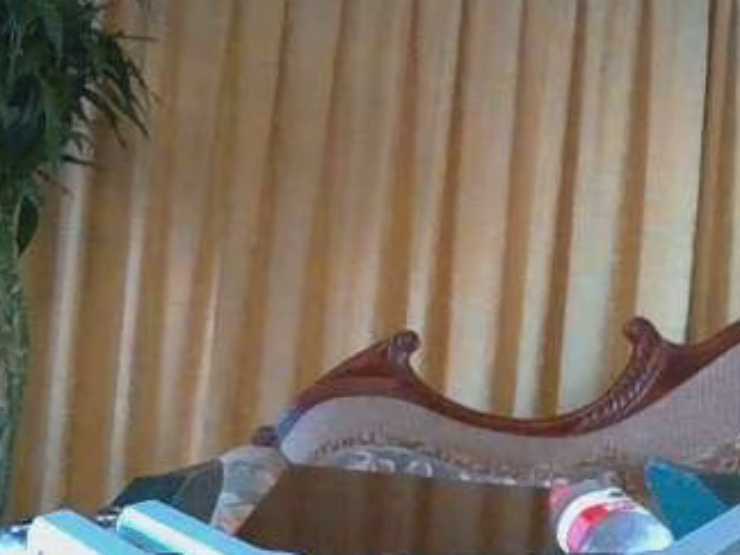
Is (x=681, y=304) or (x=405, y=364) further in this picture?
(x=681, y=304)

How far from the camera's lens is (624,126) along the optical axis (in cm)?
265.1

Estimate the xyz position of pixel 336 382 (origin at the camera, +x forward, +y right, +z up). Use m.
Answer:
(2.147, -0.077, -0.249)

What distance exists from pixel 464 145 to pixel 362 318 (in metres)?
0.603

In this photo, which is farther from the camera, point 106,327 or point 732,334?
point 106,327

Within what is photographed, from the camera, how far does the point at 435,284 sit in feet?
8.849

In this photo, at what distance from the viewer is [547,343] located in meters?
2.682

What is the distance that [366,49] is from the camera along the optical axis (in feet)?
8.889

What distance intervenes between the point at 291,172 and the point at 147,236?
477 mm

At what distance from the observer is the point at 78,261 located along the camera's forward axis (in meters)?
2.740

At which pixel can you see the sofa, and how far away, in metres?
[732,382], 2.084 metres

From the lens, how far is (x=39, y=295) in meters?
2.721

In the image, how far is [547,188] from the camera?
266.5 cm

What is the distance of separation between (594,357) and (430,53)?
1.032 m

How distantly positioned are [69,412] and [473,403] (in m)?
1.211

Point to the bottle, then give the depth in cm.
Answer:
(606, 515), 69.1 cm

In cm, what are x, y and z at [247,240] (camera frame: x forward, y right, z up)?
(272.6, -36.7, 11.2)

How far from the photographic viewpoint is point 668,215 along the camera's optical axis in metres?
2.620

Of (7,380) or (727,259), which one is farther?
(727,259)
